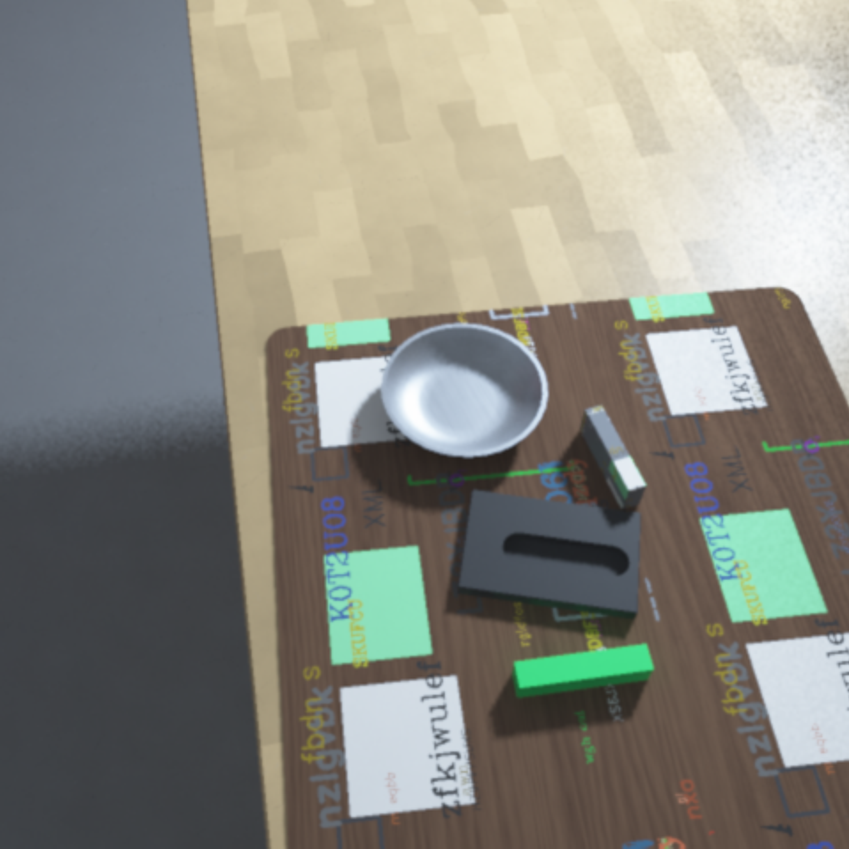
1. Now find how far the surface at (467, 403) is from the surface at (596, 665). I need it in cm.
20.3cm
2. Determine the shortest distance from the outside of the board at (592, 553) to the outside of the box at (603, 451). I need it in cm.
0.6cm
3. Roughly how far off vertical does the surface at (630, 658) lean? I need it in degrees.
90 deg
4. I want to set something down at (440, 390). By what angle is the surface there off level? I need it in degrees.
0 deg
